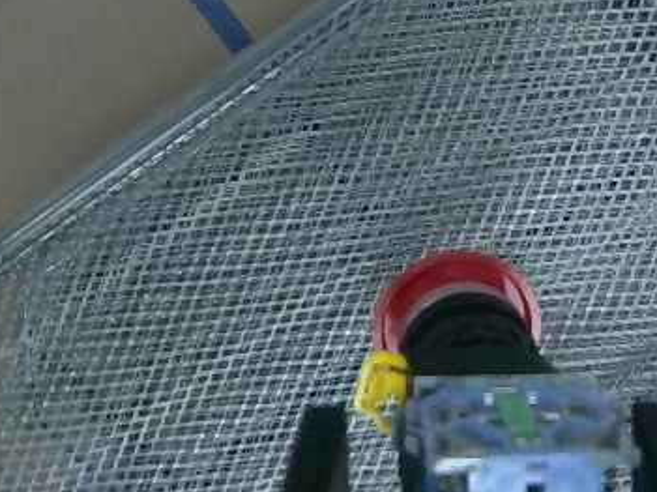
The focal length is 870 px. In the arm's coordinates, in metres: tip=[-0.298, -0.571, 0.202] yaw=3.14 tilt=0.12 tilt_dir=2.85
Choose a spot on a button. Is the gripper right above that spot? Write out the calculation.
Button: at (459, 300)
Going straight down, the gripper lands at: (490, 457)
Error right in the picture ≈ 0.008 m, ignoring height (the point only appears left of the landing spot because of the viewpoint)
Error up in the picture ≈ 0.000 m
Picture right, in the arm's axes = (cos(yaw), sin(yaw)) = (cos(3.14), sin(3.14)) = (-1.000, 0.002)
Picture up, in the arm's axes = (-sin(yaw), cos(yaw)) = (-0.002, -1.000)
Move = error right × picture right + error up × picture up = 0.008 × (-1.000, 0.002) + 0.000 × (-0.002, -1.000) = (-0.008, 0.000) m
Goal = tip + move = (-0.298, -0.571) + (-0.008, 0.000) = (-0.306, -0.571) m
Length of the move = √((-0.008)² + 0.000²) = 0.008 m
Lined up (within 0.02 m)? 0.008 < 0.02, so yes
